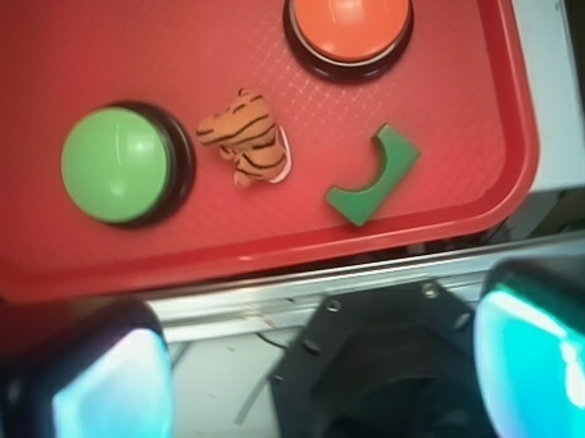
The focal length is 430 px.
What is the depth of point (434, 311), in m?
0.251
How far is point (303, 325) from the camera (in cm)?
27.6
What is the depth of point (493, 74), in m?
0.293
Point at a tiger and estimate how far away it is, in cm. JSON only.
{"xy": [248, 136], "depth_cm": 25.6}
